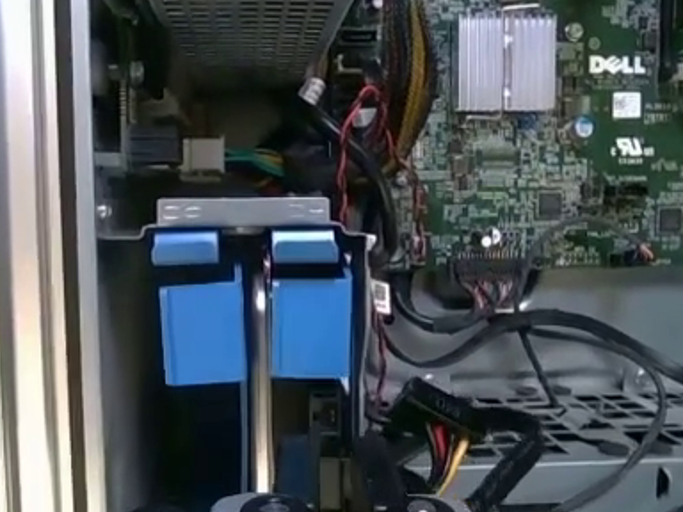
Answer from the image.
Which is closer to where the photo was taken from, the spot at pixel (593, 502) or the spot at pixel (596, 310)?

The nearer one is the spot at pixel (593, 502).

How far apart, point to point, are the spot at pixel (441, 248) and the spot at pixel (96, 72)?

Somewhere around 19.0 centimeters.

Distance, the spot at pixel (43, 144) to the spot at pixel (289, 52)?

I get 14.9 centimeters.

